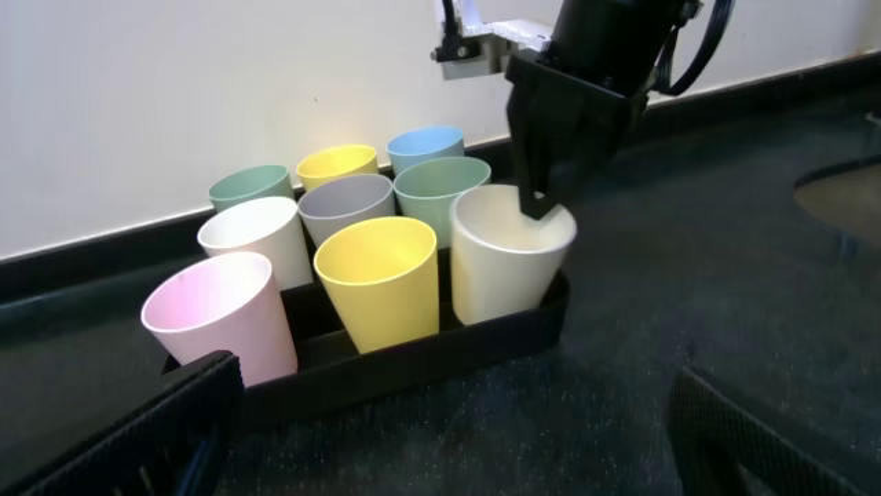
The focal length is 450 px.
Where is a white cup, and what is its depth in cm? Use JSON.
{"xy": [503, 269], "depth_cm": 26.1}
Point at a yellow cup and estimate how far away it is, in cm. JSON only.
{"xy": [379, 281], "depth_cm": 24.4}
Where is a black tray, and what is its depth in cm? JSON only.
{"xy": [412, 365], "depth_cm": 28.0}
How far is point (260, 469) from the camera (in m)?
0.26
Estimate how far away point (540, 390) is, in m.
0.28
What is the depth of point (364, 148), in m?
0.46
